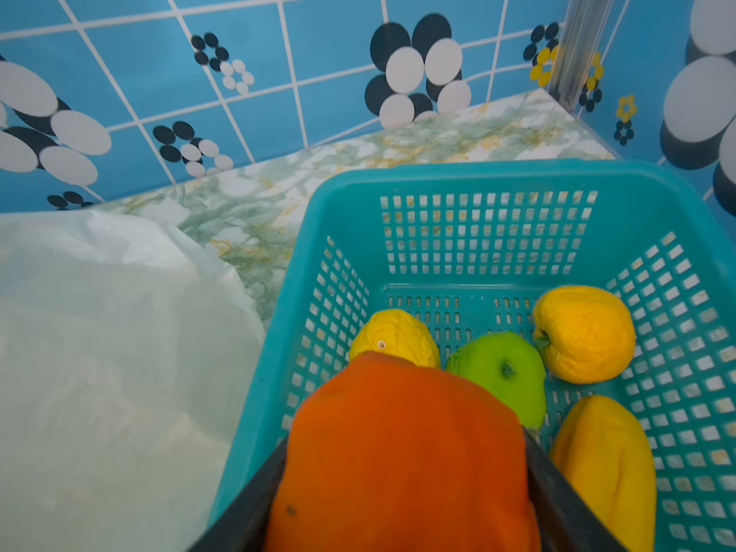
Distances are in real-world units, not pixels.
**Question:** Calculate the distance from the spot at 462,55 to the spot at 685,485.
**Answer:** I get 47.6 centimeters.

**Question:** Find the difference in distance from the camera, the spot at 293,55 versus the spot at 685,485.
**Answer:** Something like 22.8 centimeters.

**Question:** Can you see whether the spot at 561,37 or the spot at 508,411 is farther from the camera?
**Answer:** The spot at 561,37 is further away.

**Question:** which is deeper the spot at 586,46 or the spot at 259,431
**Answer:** The spot at 586,46.

